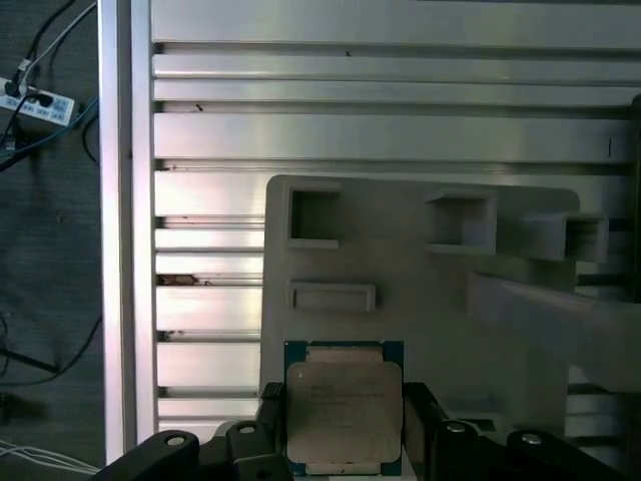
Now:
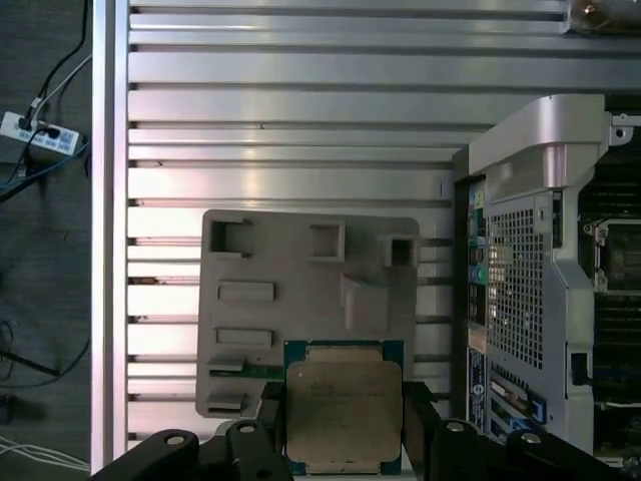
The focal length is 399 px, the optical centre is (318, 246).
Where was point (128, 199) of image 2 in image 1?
[155, 160]
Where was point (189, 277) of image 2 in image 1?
[244, 274]
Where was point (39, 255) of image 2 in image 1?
[34, 239]
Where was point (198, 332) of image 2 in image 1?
[261, 355]
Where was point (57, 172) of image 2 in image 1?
[51, 145]
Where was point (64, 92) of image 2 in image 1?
[57, 53]
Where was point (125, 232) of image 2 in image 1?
[151, 209]
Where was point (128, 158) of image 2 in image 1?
[153, 100]
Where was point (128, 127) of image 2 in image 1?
[152, 53]
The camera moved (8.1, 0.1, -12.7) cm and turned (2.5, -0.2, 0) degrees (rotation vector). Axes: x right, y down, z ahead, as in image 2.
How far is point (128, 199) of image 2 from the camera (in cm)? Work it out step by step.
In image 1: (155, 160)
Lens distortion: small
Without the rotation = (155, 160) rotated by (-2.5, 0.2, 0) degrees = (158, 178)
Disparity in x = 158 - 128 = 30 px
Pixels from centre = 158 - 318 = -160 px
Depth = (focal length * move right - pixels from centre * move ahead) / disparity = (399 * 8.1 - (-160) * (-12.7)) / 30 = (3231.9 - 2032) / 30 = 1199.9 / 30 = 40.0 cm
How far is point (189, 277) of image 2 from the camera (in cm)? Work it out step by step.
In image 1: (244, 274)
Lens distortion: small
Without the rotation = (244, 274) rotated by (-2.5, 0.2, 0) degrees = (245, 292)
Disparity in x = 245 - 189 = 56 px
Pixels from centre = 245 - 318 = -73 px
Depth = (focal length * move right - pixels from centre * move ahead) / disparity = (399 * 8.1 - (-73) * (-12.7)) / 56 = (3231.9 - 927.1) / 56 = 2304.8 / 56 = 41.2 cm
